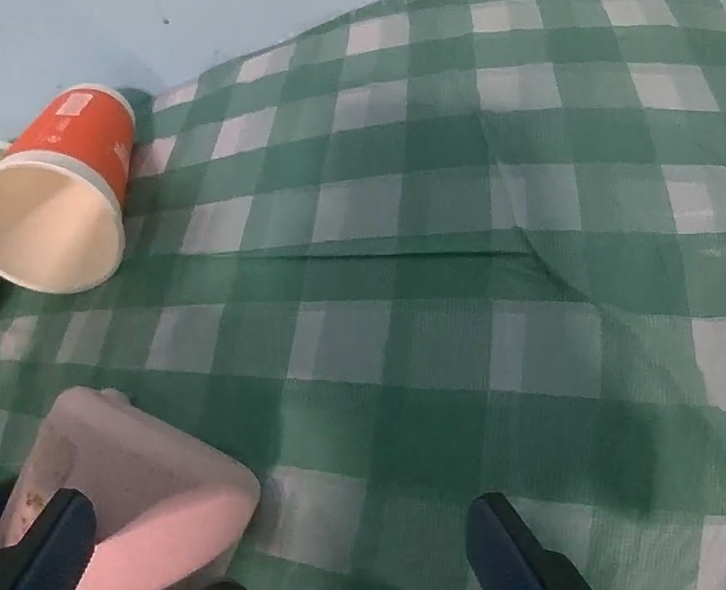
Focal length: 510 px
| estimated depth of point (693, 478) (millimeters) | 115 |
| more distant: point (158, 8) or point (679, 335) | point (158, 8) |
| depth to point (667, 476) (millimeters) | 118 |
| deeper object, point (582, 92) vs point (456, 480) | point (582, 92) |
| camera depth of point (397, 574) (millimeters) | 132 |
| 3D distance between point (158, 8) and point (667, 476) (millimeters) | 329 |
